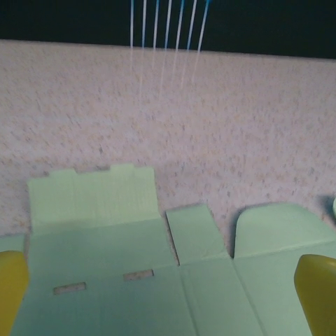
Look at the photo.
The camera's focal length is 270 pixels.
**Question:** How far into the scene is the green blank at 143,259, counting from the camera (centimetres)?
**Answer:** 19.2

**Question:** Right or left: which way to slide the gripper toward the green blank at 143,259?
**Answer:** left

